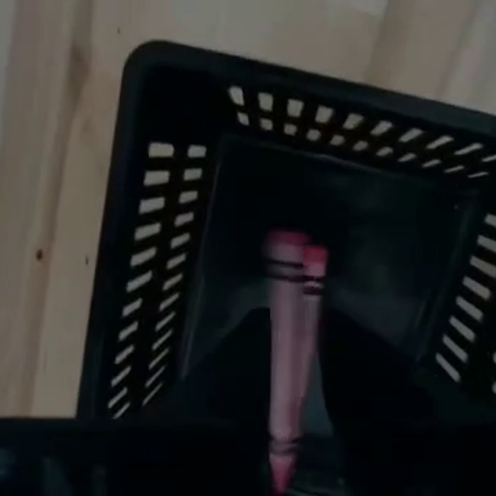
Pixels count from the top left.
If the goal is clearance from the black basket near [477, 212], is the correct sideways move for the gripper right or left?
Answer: left
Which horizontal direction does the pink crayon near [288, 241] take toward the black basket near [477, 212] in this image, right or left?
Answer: right
